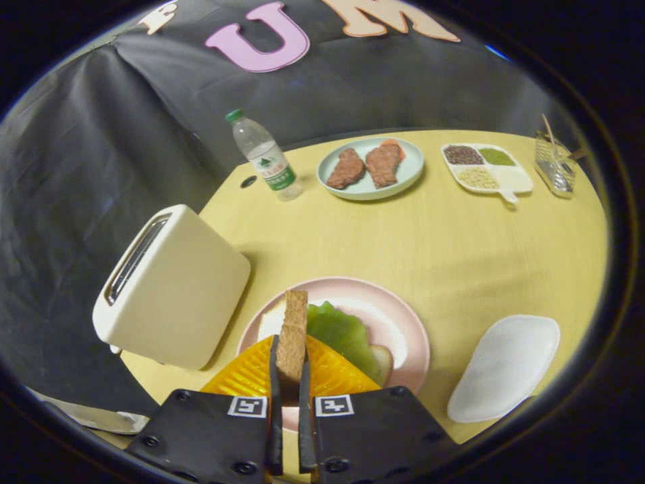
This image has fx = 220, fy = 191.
Check whether the distance from the camera to the spot at pixel (126, 293) is below 300 millimetres.

Yes

i need the depth for the spot at pixel (287, 95)
Give it in mm. Just the number.

504

The spot at pixel (385, 136): how much farther than the spot at pixel (364, 249)? Give it in mm. Just the number.

206

Which is at less depth: the spot at pixel (437, 330) or the spot at pixel (460, 142)?

spot at pixel (437, 330)

Where along the depth axis is the spot at pixel (341, 403), counting from the camera? Give it in mm. Just the number.

61

how far apart the spot at pixel (437, 330) and the spot at pixel (460, 142)
Give it in mm. Just the number.

466

